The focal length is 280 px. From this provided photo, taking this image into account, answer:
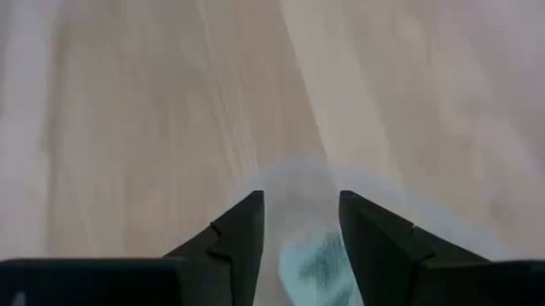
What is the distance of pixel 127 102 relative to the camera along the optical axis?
0.214m

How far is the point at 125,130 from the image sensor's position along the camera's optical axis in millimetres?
206

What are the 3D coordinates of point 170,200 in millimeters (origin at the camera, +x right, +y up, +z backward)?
(-68, -32, -187)

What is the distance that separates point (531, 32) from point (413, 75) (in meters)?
0.112

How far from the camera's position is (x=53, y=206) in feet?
0.613

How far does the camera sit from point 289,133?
0.202 meters

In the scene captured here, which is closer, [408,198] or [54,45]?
[408,198]

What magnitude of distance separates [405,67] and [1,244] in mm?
309

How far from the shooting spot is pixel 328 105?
8.25 inches

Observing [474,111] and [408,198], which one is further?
[474,111]

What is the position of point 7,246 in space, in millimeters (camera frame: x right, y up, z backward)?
(-170, -60, -178)

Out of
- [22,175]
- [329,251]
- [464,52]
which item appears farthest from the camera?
[464,52]

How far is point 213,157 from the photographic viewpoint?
0.197 metres

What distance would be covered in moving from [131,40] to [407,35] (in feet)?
0.756

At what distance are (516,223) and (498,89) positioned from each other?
101 millimetres

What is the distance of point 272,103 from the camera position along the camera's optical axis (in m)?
0.211

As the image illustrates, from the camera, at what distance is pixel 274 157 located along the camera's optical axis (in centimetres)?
19.6

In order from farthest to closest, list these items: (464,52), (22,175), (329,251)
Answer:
(464,52), (22,175), (329,251)

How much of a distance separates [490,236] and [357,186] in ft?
0.285

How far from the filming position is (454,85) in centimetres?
21.4

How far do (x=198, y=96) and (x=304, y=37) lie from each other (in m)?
0.100

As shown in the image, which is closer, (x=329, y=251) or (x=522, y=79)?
(x=329, y=251)

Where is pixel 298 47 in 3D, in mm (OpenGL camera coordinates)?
(21, 87, -229)
